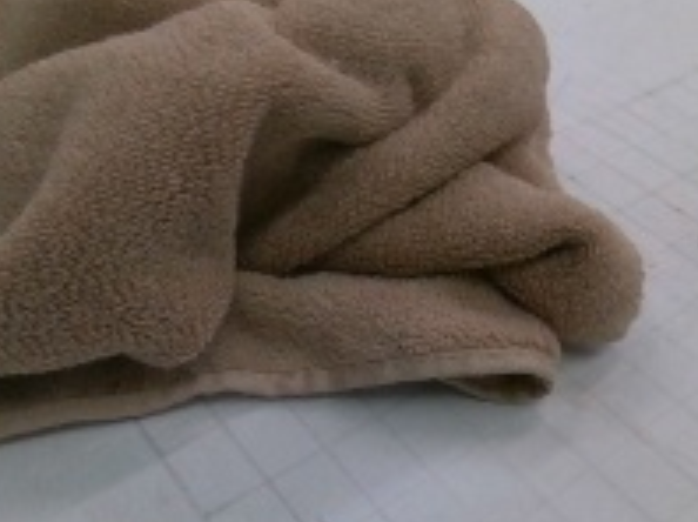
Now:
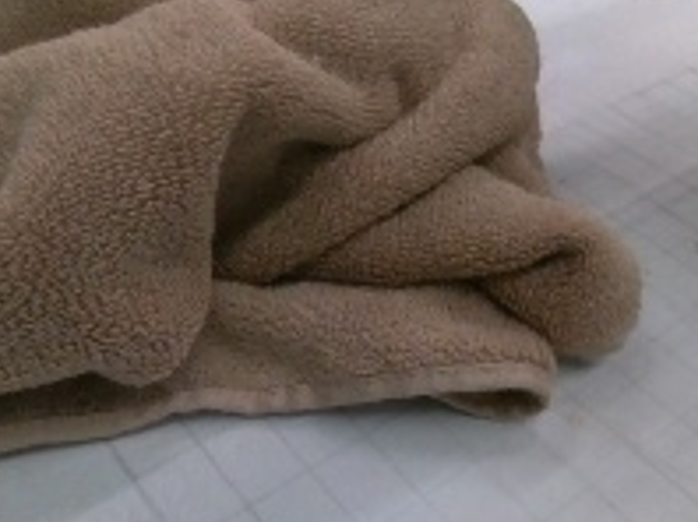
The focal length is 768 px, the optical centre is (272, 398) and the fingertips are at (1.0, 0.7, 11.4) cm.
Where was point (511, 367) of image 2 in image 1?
[517, 353]
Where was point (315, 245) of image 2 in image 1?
[332, 237]
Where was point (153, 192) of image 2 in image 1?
[182, 185]
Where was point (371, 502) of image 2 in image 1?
[384, 479]
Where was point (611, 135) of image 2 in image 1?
[620, 134]
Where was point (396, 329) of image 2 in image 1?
[408, 316]
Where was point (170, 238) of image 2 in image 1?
[197, 228]
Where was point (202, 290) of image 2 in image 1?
[226, 278]
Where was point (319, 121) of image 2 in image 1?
[336, 121]
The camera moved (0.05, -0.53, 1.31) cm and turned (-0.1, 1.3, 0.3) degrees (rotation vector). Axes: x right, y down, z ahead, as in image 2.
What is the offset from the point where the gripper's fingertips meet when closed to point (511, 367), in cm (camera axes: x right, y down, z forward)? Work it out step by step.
In image 1: (517, 353)
Lens distortion: small
Without the rotation = (517, 353) rotated by (0.1, -1.3, -0.3) degrees = (498, 351)
Disparity in y = 351 - 367 = -16 px
Pixels from centre = 351 - 398 = -47 px
Depth = (focal length * move down - pixels from centre * move ahead) / disparity = (768 * (-0.53) - (-47) * 1.31) / (-16) = (-407.04 - (-61.57)) / (-16) = -345.47 / (-16) = 21.6 cm
Right of the camera = (x - centre x) * depth / focal length = (511 - 272) * 21.6 / 768 = 6.7 cm
Down from the camera = (y - centre y) * depth / focal length = (367 - 398) * 21.6 / 768 = -0.9 cm
Offset = (right, down, depth) - fingertips = (6.7, -0.9, 21.6) - (1.0, 0.7, 11.4) = (5.7, -1.6, 10.2) cm
If I closed now, would that point be between the fingertips? no
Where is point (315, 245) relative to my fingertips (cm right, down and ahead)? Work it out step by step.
In image 1: (332, 237)
Lens distortion: small
Without the rotation = (332, 237) rotated by (0.1, -1.3, -0.3) degrees = (314, 236)
Disparity in y = 236 - 245 = -9 px, too small to triangulate
Estimated depth ≈ 21.3 cm
Right of the camera = (x - centre x) * depth / focal length = (315 - 272) * 21.3 / 768 = 1.2 cm
Down from the camera = (y - centre y) * depth / focal length = (245 - 398) * 21.3 / 768 = -4.2 cm
Offset = (right, down, depth) - fingertips = (1.2, -4.2, 21.3) - (1.0, 0.7, 11.4) = (0.2, -4.9, 9.9) cm
If I closed now, would that point be between the fingertips? no
